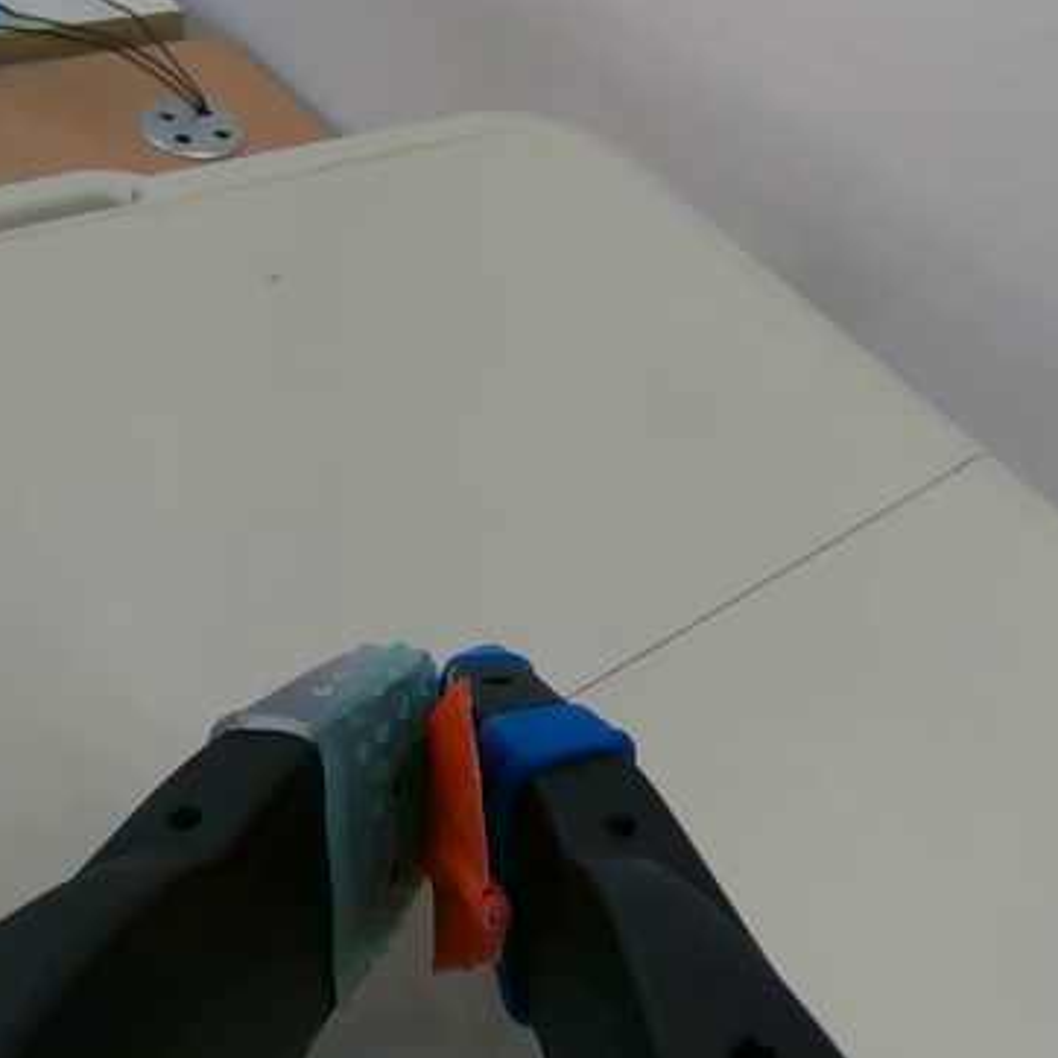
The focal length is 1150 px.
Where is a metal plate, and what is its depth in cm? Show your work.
Pixel: (194, 132)
Edges: (140, 119), (243, 141)
Span in the image = sqrt((243 - 140)**2 + (141 - 119)**2) = 105 px
Physical span ~ 7.4 cm
Distance = focal length * physical span / span in the image = 1150 * 7.4 / 105 = 81.0 cm
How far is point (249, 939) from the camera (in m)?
0.091
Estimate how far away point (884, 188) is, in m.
0.578
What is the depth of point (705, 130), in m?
0.640
